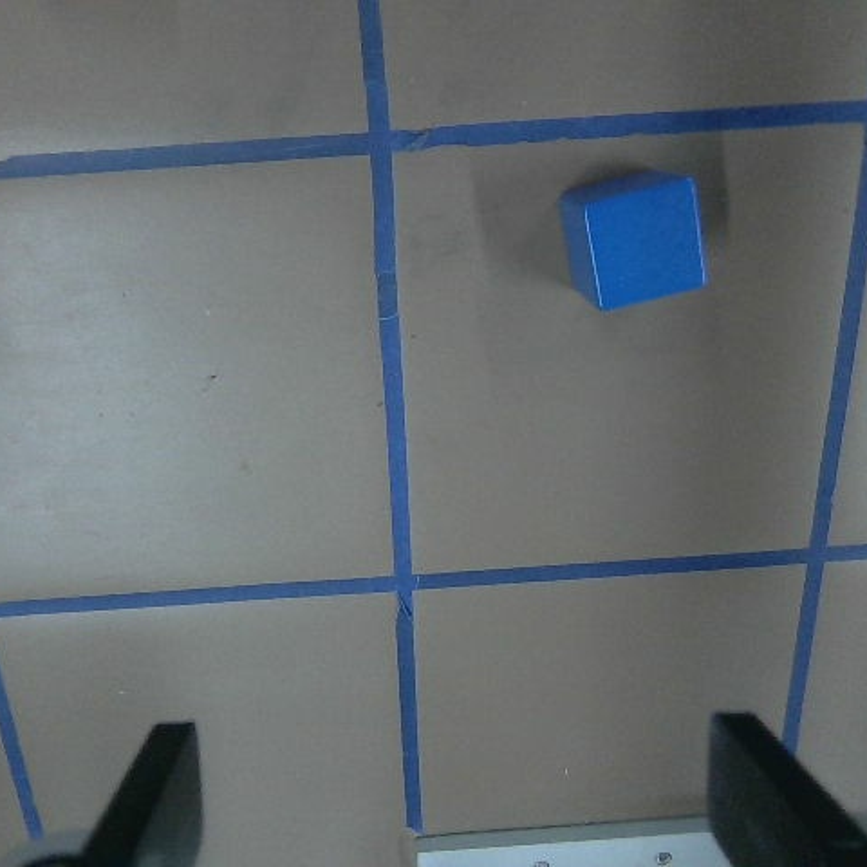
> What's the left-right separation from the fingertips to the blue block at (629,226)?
93mm right
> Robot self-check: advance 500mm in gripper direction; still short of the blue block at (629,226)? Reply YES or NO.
NO
